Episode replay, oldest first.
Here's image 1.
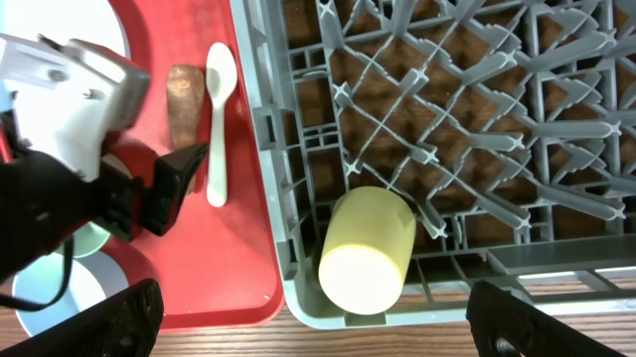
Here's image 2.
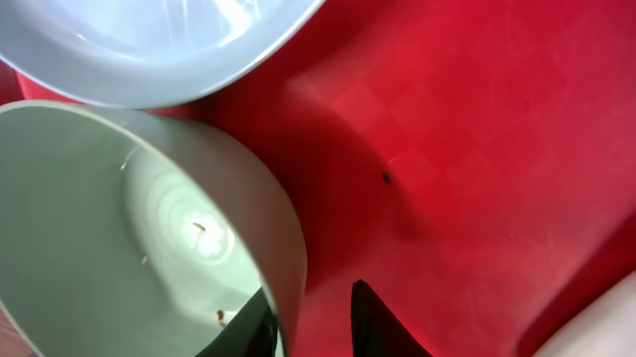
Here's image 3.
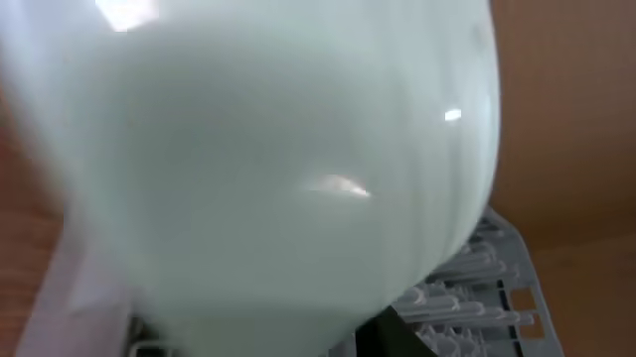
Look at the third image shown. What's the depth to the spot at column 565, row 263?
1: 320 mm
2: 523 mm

2: 523 mm

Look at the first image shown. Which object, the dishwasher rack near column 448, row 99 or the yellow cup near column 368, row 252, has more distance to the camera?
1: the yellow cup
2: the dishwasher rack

2: the dishwasher rack

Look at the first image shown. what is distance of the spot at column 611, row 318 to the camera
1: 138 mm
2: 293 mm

2: 293 mm

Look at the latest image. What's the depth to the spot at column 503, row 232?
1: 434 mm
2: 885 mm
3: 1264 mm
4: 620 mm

1: 434 mm

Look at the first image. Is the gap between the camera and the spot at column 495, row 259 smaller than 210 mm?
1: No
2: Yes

1: No

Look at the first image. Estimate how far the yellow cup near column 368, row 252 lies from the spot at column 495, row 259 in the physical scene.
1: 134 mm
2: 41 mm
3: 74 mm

1: 134 mm

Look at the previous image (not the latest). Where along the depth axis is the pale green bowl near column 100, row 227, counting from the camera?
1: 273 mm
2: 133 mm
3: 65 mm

2: 133 mm

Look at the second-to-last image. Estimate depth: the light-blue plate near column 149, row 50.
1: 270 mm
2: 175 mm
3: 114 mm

3: 114 mm

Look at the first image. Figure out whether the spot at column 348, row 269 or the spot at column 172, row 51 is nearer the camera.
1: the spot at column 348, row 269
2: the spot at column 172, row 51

1: the spot at column 348, row 269

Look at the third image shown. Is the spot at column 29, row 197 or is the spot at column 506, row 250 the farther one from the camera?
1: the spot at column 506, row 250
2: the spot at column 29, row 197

1: the spot at column 506, row 250

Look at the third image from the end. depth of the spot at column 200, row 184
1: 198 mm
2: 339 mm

2: 339 mm

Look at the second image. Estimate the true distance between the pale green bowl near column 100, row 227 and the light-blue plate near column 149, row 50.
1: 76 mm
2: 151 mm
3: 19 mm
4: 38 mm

1: 76 mm

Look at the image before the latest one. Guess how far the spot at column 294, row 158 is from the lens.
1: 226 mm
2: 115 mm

2: 115 mm

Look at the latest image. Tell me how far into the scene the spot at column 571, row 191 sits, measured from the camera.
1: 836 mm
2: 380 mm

2: 380 mm

